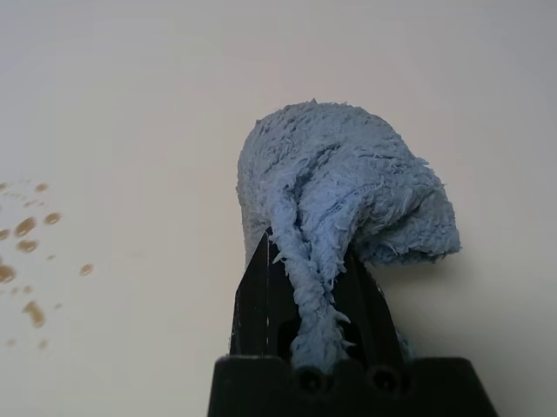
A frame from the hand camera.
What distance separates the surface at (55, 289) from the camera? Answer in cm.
19.5 centimetres
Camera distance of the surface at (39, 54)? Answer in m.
0.341 metres
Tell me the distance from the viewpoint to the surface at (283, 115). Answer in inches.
5.2 inches
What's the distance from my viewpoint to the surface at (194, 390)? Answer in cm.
15.5 centimetres
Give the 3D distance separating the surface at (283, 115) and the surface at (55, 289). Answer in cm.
16.6 centimetres
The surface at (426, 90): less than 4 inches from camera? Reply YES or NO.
NO
